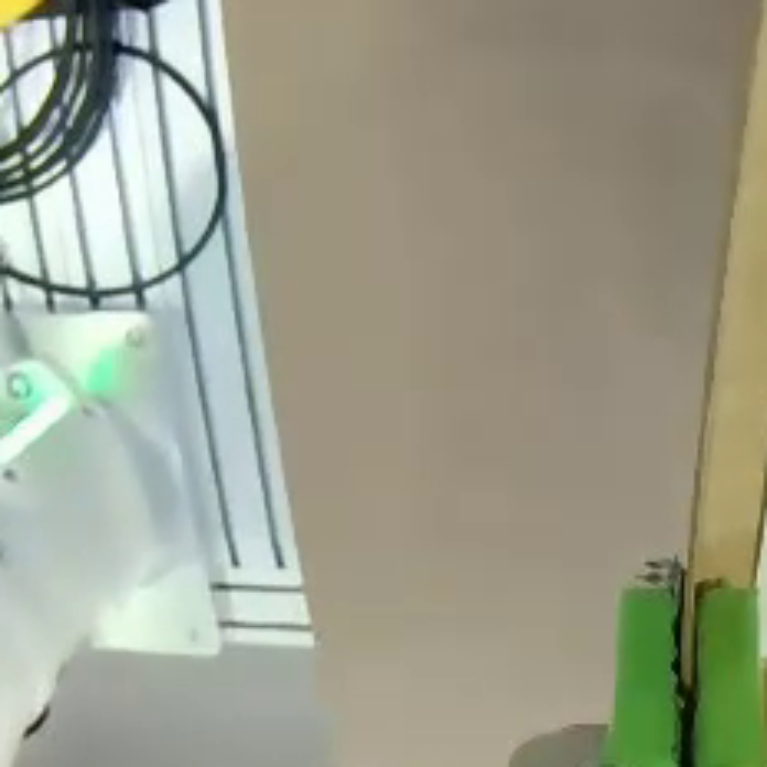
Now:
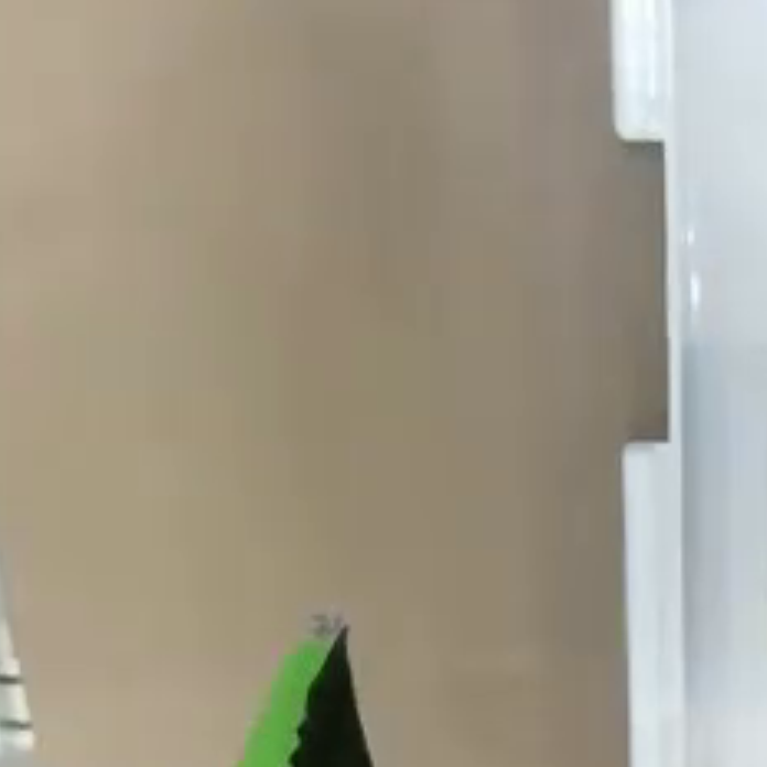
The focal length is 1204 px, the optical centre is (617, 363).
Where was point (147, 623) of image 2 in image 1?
[437, 580]
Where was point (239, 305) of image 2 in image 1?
[537, 327]
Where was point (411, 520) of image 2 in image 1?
[681, 496]
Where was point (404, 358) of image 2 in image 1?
[684, 371]
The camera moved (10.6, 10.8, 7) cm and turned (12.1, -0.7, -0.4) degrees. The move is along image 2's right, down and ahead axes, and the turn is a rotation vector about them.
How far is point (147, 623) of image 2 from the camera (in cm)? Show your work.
Match in image 1: (437, 580)
Lens distortion: too large to triangulate
Depth: about 43.5 cm
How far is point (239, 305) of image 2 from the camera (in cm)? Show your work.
Match in image 1: (537, 327)
Lens distortion: too large to triangulate
Depth: about 40.9 cm
